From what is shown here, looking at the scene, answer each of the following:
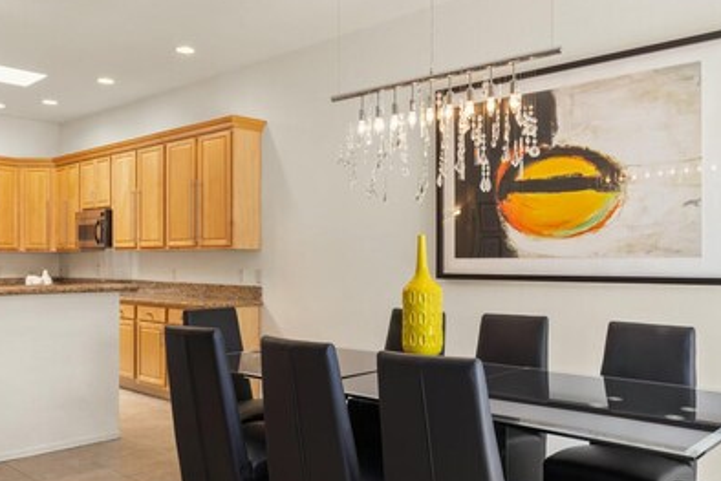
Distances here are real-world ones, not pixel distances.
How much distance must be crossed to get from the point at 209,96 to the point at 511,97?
412 cm

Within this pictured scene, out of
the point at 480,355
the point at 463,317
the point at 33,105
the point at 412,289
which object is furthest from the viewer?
the point at 33,105

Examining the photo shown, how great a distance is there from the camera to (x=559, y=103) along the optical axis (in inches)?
161

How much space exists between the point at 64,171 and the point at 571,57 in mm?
5973

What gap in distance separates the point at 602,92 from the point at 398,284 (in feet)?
5.97

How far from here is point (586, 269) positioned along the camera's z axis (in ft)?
13.0

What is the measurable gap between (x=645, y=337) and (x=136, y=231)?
5032mm

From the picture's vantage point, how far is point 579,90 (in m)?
4.01

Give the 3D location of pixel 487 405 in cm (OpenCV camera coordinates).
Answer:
(35, 45, 192)

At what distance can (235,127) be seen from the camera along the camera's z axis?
5.71m

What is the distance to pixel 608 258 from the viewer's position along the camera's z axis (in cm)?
389

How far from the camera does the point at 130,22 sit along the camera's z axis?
16.0ft

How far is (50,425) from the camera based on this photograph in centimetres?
451

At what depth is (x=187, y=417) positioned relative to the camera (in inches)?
117

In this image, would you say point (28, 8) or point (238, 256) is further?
point (238, 256)

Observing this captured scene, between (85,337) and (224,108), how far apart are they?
2.49m

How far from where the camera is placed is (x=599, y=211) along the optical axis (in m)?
3.92

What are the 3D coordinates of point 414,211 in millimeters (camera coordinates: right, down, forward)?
(365, -200, 4779)

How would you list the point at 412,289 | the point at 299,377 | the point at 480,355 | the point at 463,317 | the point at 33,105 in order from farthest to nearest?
1. the point at 33,105
2. the point at 463,317
3. the point at 480,355
4. the point at 412,289
5. the point at 299,377

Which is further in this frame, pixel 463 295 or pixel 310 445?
pixel 463 295

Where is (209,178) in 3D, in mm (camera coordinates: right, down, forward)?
(-1302, -535, 5931)

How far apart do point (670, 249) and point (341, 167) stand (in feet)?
7.98

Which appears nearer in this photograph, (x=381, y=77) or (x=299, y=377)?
(x=299, y=377)
